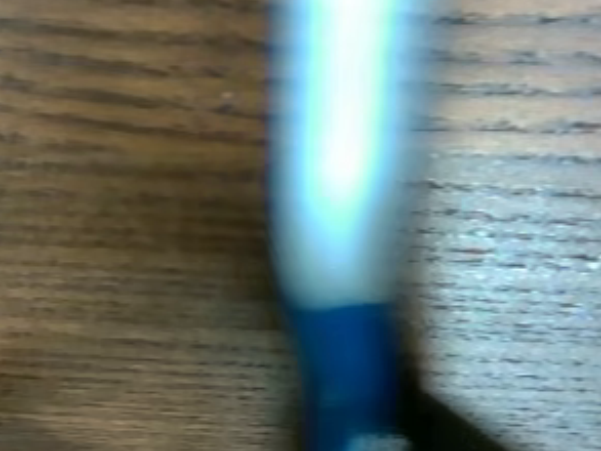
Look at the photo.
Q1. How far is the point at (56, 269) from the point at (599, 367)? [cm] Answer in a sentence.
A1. In the real scene, the point at (56, 269) and the point at (599, 367) are separated by 7.8 cm, point to point.

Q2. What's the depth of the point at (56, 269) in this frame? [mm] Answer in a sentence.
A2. Looking through the camera, the point at (56, 269) is about 82 mm away.

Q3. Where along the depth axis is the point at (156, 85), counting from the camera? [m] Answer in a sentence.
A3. The z-distance from the camera to the point at (156, 85) is 0.071 m.

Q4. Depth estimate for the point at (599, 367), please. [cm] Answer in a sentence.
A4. The distance between the lens and the point at (599, 367) is 10.4 cm.

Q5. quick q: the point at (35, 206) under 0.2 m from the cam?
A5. yes

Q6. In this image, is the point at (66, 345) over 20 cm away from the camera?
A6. no

